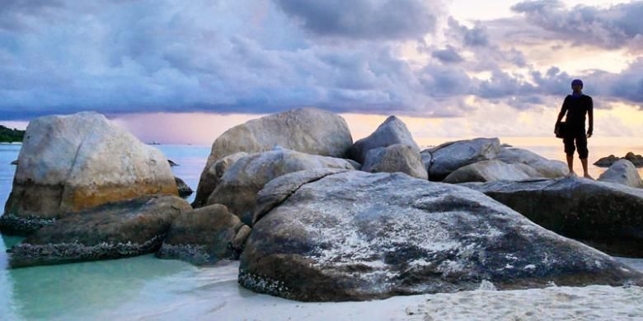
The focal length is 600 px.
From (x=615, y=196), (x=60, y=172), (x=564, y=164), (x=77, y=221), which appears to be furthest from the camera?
(x=564, y=164)

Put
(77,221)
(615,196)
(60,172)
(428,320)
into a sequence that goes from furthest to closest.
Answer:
(60,172) → (77,221) → (615,196) → (428,320)

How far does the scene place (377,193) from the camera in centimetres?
788

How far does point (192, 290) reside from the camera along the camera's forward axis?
292 inches

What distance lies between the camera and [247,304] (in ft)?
21.0

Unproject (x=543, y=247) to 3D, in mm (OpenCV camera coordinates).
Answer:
(2403, 941, 6508)

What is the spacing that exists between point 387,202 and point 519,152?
11049 mm

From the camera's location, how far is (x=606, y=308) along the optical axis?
198 inches

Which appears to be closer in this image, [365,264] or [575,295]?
[575,295]

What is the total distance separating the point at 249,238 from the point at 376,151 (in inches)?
274

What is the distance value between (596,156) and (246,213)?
142ft

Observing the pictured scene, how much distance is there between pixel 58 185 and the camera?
12.5 metres

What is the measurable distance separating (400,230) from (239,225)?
3.39 m

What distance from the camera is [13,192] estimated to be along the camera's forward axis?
13.0 metres

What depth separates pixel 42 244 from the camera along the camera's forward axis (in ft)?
32.0

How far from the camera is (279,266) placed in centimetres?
671

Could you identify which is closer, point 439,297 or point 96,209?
point 439,297

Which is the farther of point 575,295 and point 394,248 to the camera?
point 394,248

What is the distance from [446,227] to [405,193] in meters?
0.94

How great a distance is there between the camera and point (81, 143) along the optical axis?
12828mm

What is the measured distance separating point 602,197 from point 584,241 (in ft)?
2.24

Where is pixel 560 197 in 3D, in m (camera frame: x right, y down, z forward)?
(3.51, 0.55, 8.86)

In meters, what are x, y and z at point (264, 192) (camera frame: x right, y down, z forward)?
(-0.79, 0.44, 8.26)
